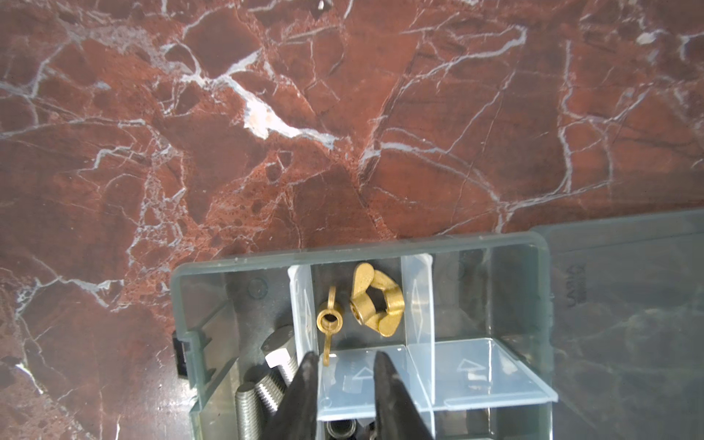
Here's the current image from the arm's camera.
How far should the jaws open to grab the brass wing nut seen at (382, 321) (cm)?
~3.7 cm.

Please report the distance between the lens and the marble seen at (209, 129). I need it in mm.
~169 mm.

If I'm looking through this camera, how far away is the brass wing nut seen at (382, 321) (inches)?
~6.6 in.

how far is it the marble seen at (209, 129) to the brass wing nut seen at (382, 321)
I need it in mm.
~169 mm.

